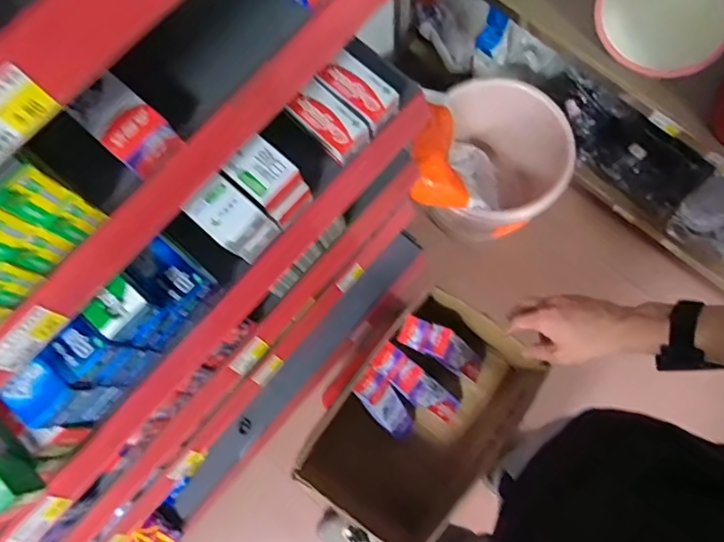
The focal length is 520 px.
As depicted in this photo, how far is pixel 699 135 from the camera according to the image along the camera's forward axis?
0.991 meters

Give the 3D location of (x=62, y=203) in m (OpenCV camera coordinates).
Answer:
(-0.215, -0.048, 0.381)

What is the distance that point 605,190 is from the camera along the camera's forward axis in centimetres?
134.1

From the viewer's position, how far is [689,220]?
124.2cm

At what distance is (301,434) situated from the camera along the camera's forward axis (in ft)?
4.234

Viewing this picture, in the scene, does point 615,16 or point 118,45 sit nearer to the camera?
point 118,45

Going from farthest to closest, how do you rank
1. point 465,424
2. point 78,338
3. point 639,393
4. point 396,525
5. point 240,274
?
point 465,424 > point 396,525 > point 639,393 > point 240,274 > point 78,338

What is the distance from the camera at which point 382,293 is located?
4.315 feet

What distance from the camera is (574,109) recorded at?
129.4cm

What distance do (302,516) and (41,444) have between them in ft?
2.963

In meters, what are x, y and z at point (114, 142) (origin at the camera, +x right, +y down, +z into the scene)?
(-0.188, -0.098, 0.401)

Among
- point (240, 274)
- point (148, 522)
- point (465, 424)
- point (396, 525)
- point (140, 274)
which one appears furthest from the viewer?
point (148, 522)

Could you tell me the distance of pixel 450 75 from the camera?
59.84 inches

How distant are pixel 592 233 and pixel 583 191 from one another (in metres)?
0.128

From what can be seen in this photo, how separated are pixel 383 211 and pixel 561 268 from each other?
795mm

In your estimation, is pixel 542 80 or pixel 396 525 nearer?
pixel 396 525

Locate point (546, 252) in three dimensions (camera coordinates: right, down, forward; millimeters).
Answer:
(564, -56, 1563)

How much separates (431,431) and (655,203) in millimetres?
841

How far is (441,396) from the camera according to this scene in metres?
0.864

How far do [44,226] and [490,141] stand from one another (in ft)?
4.098

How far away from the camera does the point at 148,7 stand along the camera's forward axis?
0.320 metres

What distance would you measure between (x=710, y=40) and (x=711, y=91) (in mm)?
306

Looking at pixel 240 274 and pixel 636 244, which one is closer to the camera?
pixel 240 274
